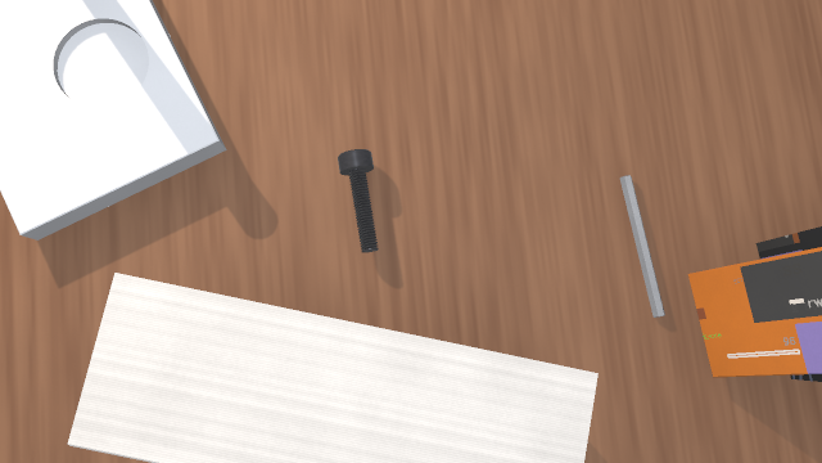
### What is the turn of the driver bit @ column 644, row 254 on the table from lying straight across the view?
about 79°

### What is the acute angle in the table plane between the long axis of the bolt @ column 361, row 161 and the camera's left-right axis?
about 80°

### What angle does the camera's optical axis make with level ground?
about 81°

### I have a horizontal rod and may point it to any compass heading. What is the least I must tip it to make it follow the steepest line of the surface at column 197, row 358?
about 0°

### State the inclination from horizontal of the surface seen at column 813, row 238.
about 90°

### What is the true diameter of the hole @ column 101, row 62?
about 0.041 m

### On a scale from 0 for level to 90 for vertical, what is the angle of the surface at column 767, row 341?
about 66°

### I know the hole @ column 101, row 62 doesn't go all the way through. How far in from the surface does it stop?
about 0.004 m

